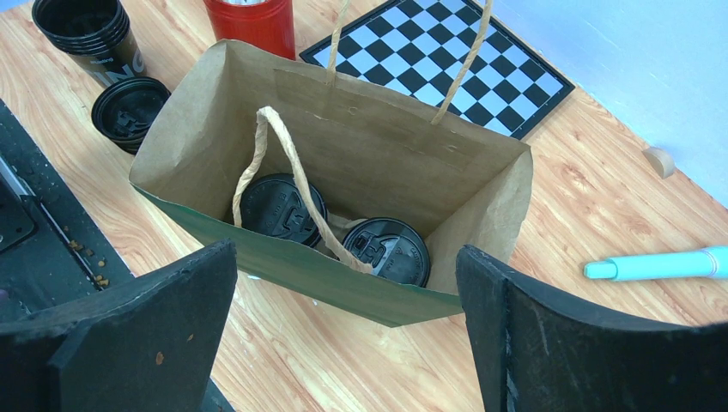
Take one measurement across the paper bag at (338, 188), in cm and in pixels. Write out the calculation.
Real size ≈ 22.2 cm
Opposite edges: (156, 118), (509, 254)
Size in pixels = √((509 - 156)² + (254 - 118)²) = 378 px
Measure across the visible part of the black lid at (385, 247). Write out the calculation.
Real size ≈ 8.4 cm
Opposite edges: (346, 234), (429, 262)
Size in pixels = √((429 - 346)² + (262 - 234)²) = 88 px
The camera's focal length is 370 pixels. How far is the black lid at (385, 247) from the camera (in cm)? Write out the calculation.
Depth = focal length × real size / size in pixels = 370 × 8.4 / 88 = 35.3 cm
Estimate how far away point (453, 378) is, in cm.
43.3
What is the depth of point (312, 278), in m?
0.294
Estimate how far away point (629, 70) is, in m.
0.556
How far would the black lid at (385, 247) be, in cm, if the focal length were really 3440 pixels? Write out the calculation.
Depth = focal length × real size / size in pixels = 3440 × 8.4 / 88 = 328.4 cm
